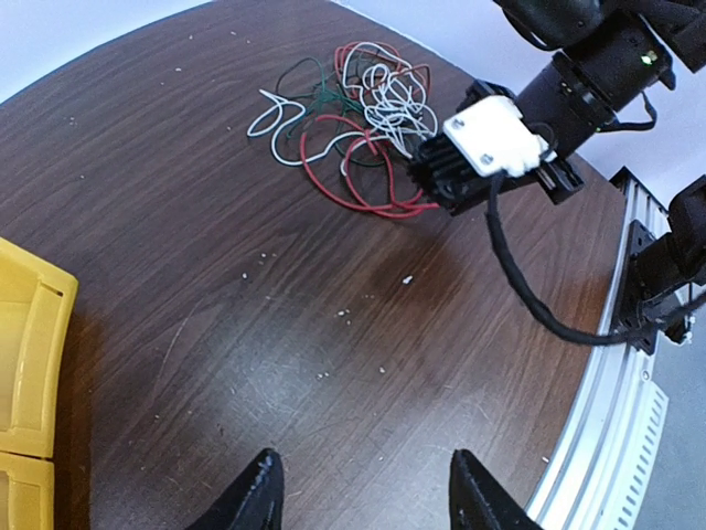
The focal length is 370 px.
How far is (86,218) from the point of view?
0.815ft

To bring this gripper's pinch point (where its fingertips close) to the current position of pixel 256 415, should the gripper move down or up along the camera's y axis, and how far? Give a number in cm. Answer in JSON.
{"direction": "down", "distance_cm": 3.6}

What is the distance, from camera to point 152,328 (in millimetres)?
226

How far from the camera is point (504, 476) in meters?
0.232

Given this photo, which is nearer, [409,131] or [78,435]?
[78,435]

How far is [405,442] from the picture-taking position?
0.231 meters

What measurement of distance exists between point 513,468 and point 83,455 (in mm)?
301

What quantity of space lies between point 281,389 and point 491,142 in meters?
0.197

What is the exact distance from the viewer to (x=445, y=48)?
51.4cm

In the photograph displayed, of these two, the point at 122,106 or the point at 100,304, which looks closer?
the point at 100,304

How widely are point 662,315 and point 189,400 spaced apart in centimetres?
48.3

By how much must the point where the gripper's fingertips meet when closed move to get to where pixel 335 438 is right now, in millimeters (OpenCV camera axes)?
(-18, 51, 130)

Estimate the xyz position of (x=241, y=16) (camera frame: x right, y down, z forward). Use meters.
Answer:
(-0.182, -0.390, 0.443)

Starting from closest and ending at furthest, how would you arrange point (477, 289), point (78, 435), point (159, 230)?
point (78, 435) < point (159, 230) < point (477, 289)

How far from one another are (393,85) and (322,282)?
0.288 meters

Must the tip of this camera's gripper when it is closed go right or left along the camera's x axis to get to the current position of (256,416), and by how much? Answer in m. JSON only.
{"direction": "left", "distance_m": 0.068}

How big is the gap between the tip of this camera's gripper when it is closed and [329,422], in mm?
142

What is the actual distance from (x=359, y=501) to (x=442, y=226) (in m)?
0.234

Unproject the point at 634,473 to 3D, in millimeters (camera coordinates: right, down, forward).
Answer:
(255, 184, 249)

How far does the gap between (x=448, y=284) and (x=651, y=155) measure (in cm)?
44.3

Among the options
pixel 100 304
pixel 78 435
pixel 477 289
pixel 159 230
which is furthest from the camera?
pixel 477 289

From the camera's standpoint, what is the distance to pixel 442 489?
0.220m

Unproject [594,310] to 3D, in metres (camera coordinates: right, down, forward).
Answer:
(0.235, 0.035, 0.327)

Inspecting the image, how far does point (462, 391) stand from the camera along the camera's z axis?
0.257 metres

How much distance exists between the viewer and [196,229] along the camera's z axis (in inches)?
10.60

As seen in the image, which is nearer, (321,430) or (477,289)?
(321,430)

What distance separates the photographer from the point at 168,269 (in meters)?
0.248
